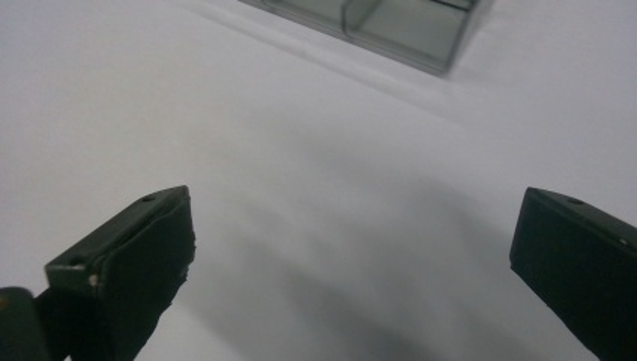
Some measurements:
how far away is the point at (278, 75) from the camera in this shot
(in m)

0.186m

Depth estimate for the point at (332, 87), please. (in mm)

179mm

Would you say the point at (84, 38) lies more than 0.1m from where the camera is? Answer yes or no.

yes

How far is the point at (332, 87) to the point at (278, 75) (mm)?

32mm

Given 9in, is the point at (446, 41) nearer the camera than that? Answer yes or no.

yes

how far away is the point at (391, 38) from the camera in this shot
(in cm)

17.4cm

